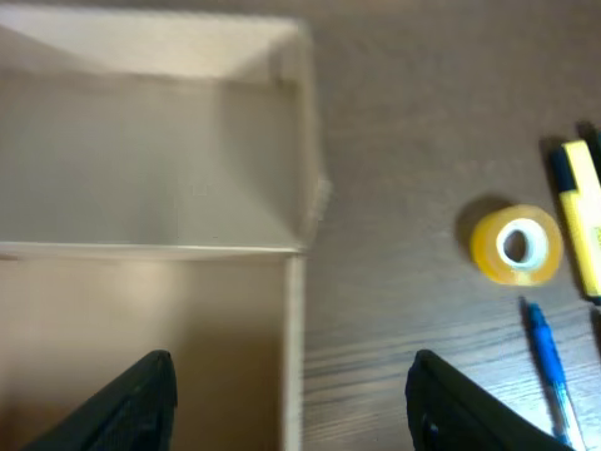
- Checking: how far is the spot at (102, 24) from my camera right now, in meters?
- About 0.238 m.
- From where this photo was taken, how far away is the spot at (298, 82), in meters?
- Its depth is about 0.257 m.
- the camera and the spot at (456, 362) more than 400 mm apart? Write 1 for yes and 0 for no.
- 0
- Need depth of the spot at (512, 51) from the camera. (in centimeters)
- Depth: 31.2 cm.
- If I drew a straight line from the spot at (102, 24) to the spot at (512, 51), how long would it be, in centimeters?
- That's roughly 29.1 cm.
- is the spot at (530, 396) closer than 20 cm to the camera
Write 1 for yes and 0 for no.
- 0
